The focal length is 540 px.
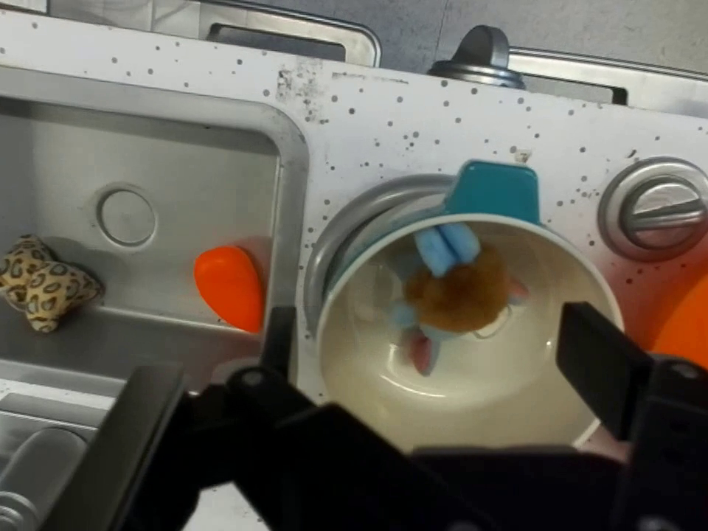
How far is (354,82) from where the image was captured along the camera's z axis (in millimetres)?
261

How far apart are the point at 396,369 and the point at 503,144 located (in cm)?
12.1

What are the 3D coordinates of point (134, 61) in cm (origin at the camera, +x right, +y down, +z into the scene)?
(-10.9, -10.2, 26.7)

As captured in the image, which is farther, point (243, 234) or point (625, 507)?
point (243, 234)

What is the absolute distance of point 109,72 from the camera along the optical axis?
27.0cm

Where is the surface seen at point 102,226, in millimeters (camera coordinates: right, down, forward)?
(-173, -27, 368)

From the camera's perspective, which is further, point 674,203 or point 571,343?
point 674,203

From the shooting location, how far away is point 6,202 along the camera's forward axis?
0.365 metres

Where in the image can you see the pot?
[496, 399]

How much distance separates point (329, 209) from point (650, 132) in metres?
0.161

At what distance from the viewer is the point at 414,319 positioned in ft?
0.807

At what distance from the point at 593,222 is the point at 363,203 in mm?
117

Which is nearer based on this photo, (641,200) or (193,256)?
(641,200)

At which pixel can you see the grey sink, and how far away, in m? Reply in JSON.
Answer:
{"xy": [194, 178], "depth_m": 0.355}

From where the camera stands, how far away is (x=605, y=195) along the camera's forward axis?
273 millimetres

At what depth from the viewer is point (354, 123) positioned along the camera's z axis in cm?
26.7

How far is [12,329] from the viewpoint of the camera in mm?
348

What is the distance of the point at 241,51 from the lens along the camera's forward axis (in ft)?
0.855

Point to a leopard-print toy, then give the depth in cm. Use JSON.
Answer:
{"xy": [48, 284], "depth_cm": 33.9}

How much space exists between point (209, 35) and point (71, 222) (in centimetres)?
16.2
